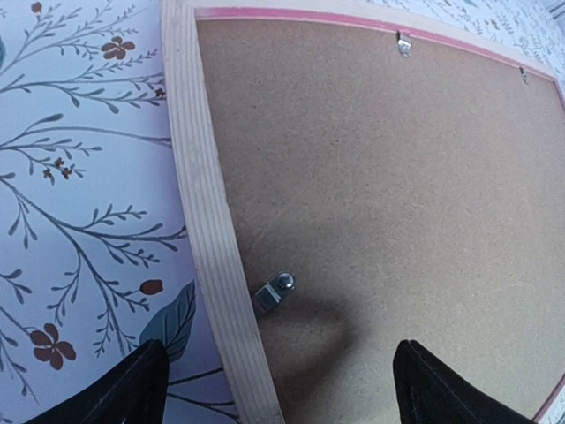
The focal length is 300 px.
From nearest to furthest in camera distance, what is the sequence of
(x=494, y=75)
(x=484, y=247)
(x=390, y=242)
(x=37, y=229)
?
(x=37, y=229), (x=390, y=242), (x=484, y=247), (x=494, y=75)

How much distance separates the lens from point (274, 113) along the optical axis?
0.122 metres

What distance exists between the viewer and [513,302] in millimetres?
152

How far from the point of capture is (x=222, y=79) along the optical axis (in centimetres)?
11.8

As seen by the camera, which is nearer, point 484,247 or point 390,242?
point 390,242

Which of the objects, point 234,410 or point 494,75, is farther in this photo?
point 494,75

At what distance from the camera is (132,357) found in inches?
3.04

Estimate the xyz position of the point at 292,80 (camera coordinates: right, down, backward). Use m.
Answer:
(0.006, -0.057, -0.128)

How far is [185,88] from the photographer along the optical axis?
107 millimetres

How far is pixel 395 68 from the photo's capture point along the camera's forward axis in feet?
0.486

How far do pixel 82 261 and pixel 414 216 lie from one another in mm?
145

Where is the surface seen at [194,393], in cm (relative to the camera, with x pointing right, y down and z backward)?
(-3.3, 7.1, -9.7)

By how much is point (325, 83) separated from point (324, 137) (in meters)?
0.028

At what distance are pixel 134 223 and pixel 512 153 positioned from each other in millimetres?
243

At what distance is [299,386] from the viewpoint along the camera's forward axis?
0.106 m

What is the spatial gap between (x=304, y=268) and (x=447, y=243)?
82 millimetres

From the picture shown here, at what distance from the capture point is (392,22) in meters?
0.149

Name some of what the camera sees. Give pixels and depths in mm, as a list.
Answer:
- metal clip (274,290): 109 mm
